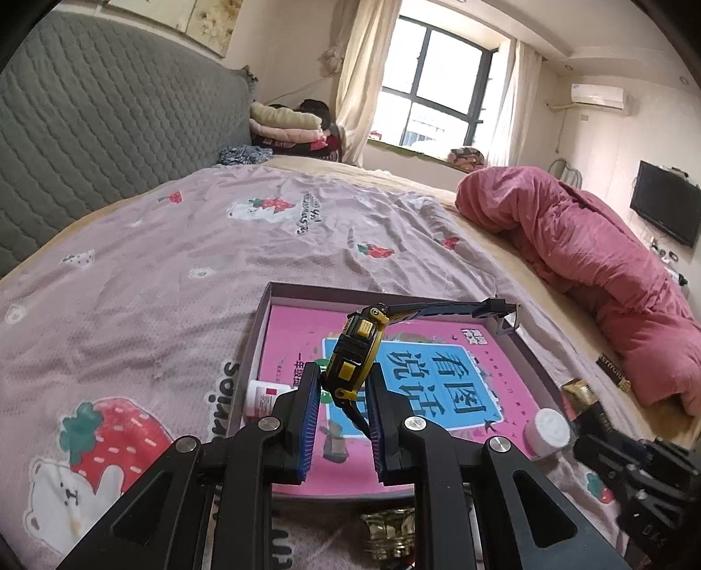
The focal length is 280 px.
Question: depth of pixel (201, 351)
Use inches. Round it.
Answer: 9 inches

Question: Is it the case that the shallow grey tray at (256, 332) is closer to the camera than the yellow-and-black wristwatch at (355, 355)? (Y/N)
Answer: N

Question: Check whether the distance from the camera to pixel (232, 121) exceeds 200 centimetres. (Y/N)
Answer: N

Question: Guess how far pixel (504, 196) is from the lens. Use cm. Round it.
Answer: 80 centimetres

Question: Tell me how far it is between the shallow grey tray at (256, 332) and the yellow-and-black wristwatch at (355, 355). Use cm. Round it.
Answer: 16 centimetres

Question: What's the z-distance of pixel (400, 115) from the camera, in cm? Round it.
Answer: 304 centimetres

